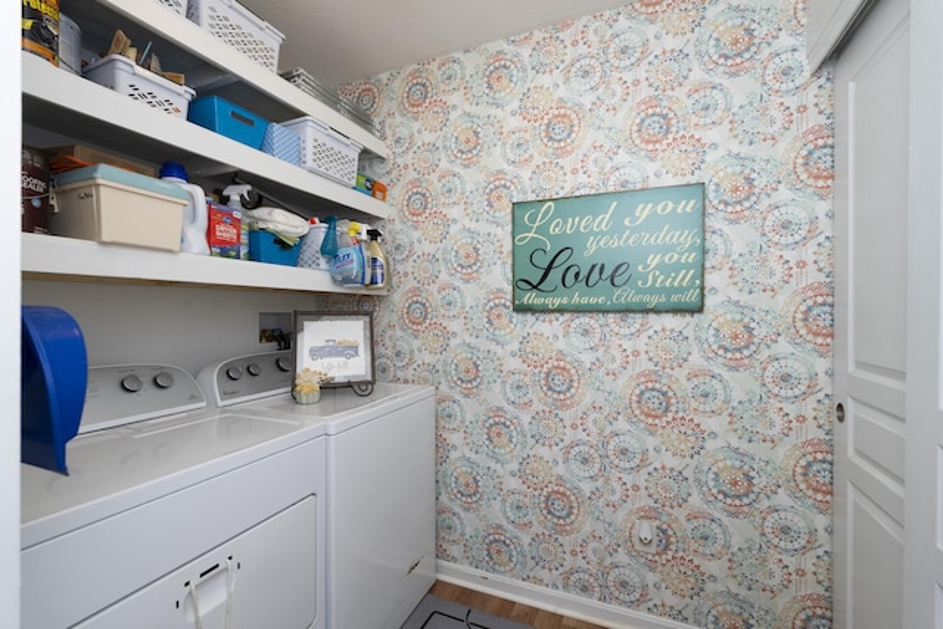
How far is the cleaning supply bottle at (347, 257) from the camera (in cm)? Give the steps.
Endpoints: (347, 220), (346, 286)
Physical size ≈ 28.4 cm
Size in the image = √((347 - 346)² + (286 - 220)²) = 66 px
Focal length ≈ 410 px
Depth = focal length · physical size / size in the image = 410 · 28.4 / 66 = 176.4 cm
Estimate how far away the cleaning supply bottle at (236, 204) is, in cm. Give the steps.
Endpoints: (244, 184), (241, 259)
Physical size ≈ 27.6 cm
Size in the image = √((244 - 241)² + (259 - 184)²) = 75 px
Depth = focal length · physical size / size in the image = 410 · 27.6 / 75 = 150.9 cm
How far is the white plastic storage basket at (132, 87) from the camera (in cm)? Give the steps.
Endpoints: (89, 63), (189, 106)
Physical size ≈ 30.2 cm
Size in the image = √((189 - 89)² + (106 - 63)²) = 109 px
Depth = focal length · physical size / size in the image = 410 · 30.2 / 109 = 113.6 cm
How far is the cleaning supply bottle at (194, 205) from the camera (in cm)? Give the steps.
Endpoints: (176, 163), (203, 255)
Physical size ≈ 30.4 cm
Size in the image = √((203 - 176)² + (255 - 163)²) = 96 px
Depth = focal length · physical size / size in the image = 410 · 30.4 / 96 = 129.8 cm
